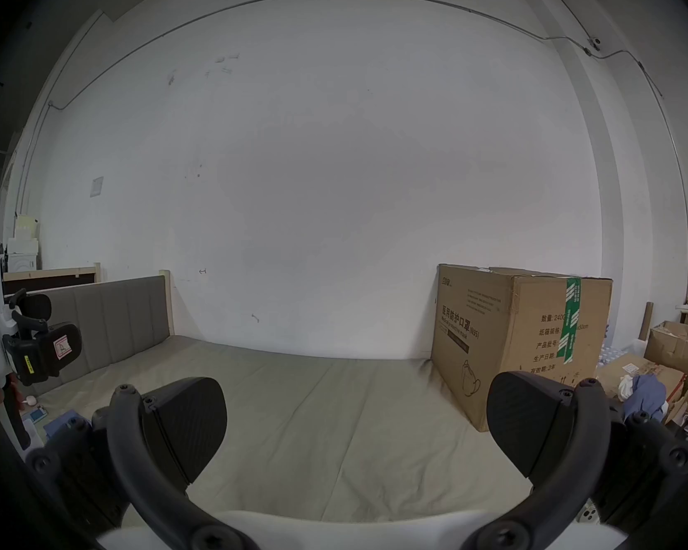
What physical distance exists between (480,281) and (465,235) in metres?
0.487

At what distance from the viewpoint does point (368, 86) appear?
3.375 feet

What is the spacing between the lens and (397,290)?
3.690ft

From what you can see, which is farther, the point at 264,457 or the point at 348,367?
the point at 348,367

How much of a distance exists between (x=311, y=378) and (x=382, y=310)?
469mm

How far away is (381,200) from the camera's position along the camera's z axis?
1.087 meters

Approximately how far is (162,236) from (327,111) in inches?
47.54

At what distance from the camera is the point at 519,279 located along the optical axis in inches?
19.63

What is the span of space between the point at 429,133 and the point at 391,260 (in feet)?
2.349

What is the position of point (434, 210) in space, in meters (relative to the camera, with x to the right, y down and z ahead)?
(0.449, -0.318, 1.077)

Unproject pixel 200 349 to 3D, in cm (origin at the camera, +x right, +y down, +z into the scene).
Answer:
(-75.0, 39.6, 105.0)

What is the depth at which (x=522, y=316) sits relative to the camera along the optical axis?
19.78 inches

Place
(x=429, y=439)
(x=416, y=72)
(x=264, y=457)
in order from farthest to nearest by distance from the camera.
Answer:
(x=416, y=72) → (x=429, y=439) → (x=264, y=457)

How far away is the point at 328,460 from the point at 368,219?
0.977m

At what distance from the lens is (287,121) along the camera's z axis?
3.506 feet

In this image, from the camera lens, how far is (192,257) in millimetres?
1157

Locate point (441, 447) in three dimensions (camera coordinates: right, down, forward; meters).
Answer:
(0.259, 0.490, 0.508)

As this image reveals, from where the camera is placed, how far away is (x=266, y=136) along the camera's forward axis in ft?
3.545

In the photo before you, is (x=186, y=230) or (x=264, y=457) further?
(x=186, y=230)

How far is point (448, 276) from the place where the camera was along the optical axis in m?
0.975

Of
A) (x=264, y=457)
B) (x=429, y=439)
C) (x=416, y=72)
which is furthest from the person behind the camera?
(x=416, y=72)

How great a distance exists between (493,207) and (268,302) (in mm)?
1287

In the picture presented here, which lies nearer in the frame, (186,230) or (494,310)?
(494,310)
